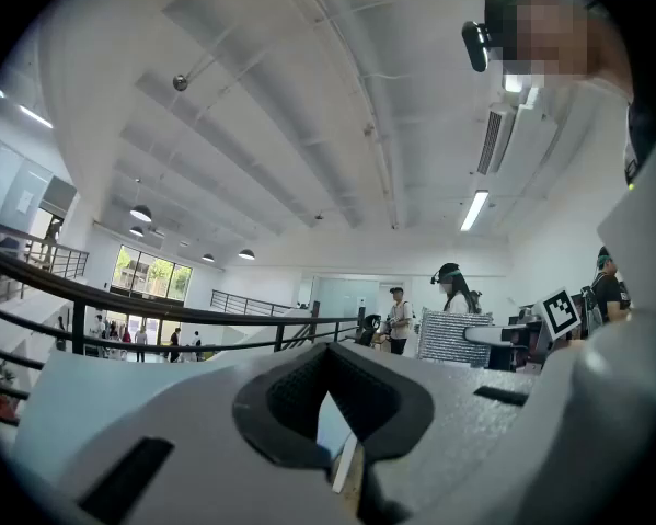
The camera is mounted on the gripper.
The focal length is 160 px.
The camera sees the scrubber seen at 453,337 at a depth of 0.2 m.
From the look of it, the spot at pixel 237,317 is 1.0 m from the camera.
Between the spot at pixel 330,333 and the spot at pixel 209,234, the one lying at greater depth is the spot at pixel 209,234.
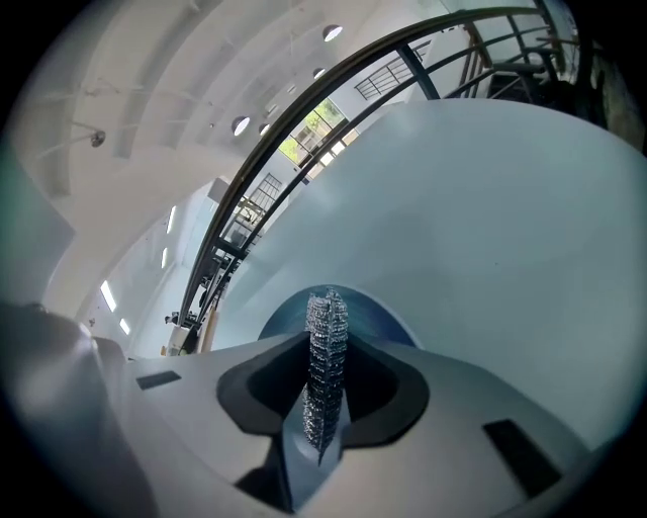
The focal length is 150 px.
The camera sees the spot at pixel 355,122 at a depth of 0.5 m.
From the look of it, the spot at pixel 321,238 is 0.3 m from the camera.
Between the spot at pixel 293,207 and the spot at pixel 395,206, the one lying at greater depth is the spot at pixel 293,207.
